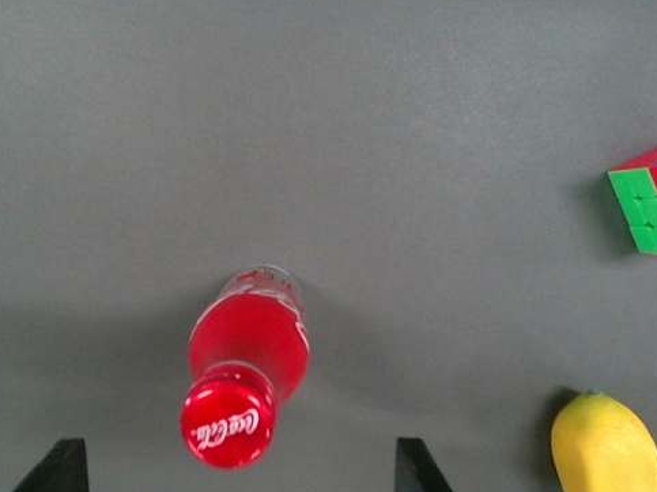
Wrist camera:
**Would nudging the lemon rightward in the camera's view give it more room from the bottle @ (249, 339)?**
Yes.

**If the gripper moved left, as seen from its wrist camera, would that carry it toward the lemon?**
No.

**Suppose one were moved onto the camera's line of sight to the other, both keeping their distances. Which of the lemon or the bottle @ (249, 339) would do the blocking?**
The bottle.

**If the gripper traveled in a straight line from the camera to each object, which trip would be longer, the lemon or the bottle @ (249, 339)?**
The lemon.

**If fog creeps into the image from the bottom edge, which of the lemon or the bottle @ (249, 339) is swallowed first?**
The lemon.

